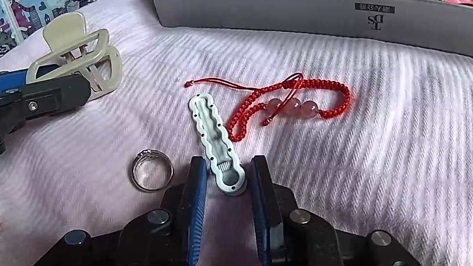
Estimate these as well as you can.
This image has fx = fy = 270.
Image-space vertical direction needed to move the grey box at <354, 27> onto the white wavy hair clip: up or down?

down

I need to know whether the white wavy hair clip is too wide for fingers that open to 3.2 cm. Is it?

no

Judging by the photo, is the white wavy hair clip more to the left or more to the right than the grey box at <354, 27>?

left

